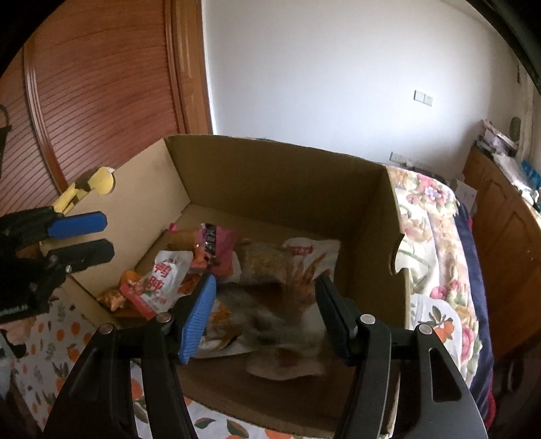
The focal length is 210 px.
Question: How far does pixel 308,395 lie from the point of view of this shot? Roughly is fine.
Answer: 14 centimeters.

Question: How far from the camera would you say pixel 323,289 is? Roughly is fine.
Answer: 10 centimeters.

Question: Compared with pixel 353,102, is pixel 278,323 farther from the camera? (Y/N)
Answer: N.

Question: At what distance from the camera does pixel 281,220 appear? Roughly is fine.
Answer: 29 centimeters.

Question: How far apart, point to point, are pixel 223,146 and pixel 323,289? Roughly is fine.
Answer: 21 centimeters.

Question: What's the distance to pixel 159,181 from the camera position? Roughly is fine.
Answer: 27 centimeters.

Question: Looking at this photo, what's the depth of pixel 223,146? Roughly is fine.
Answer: 25 centimeters.

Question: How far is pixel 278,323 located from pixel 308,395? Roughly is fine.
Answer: 8 centimeters.

